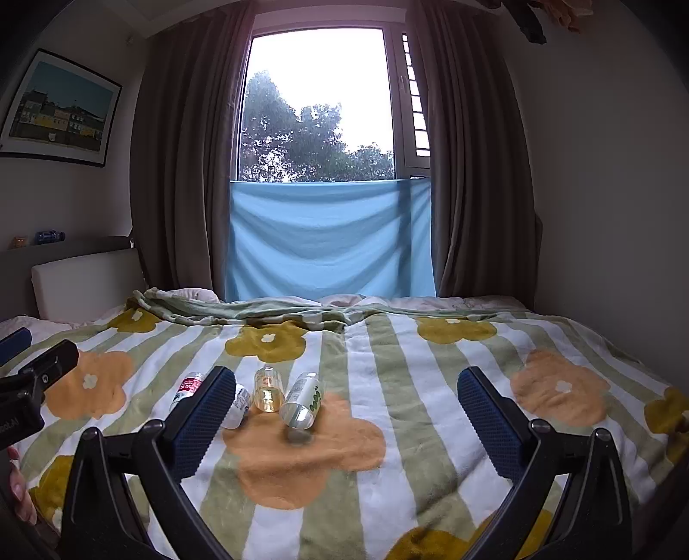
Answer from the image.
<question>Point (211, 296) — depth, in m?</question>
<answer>0.958 m.</answer>
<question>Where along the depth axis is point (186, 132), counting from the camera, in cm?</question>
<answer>91.9 cm.</answer>
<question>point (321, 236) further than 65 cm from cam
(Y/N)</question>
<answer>Y.</answer>
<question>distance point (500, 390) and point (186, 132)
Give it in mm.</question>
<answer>1530 mm.</answer>
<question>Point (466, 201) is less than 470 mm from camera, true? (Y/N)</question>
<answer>N.</answer>
